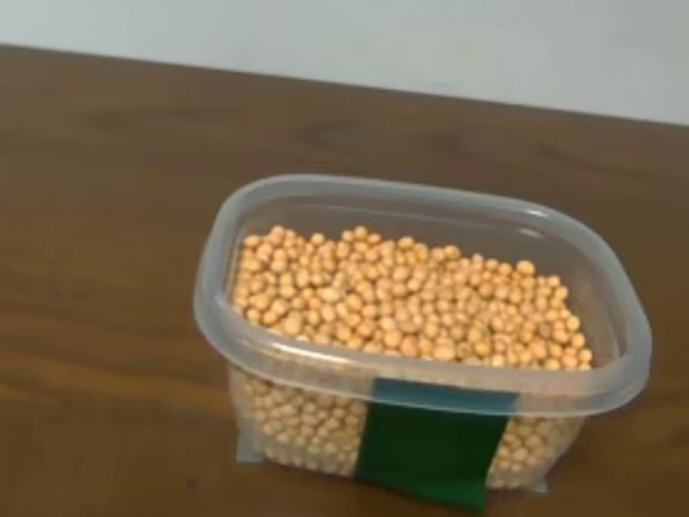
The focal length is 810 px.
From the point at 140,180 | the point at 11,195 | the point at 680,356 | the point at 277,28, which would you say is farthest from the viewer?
the point at 277,28

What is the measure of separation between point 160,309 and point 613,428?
207mm

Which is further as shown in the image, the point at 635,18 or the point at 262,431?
the point at 635,18

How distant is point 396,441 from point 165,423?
9.7 centimetres

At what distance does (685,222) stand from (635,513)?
25.6 centimetres

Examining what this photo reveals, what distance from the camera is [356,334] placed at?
0.29 metres

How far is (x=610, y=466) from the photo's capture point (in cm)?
33.7

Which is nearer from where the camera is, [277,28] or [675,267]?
[675,267]

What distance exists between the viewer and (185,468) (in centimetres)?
30.2

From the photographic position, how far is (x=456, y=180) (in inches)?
20.28

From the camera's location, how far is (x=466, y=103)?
0.63 metres

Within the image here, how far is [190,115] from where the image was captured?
0.54 m

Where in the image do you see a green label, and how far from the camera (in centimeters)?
(429, 446), 28.0 centimeters

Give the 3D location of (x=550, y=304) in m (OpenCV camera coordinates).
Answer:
(0.080, 0.017, 0.319)

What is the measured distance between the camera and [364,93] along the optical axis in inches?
23.97

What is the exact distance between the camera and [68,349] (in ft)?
1.13

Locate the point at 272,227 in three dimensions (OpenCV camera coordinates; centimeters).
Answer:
(-3.0, -1.3, 33.5)

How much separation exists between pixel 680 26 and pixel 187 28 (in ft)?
1.23
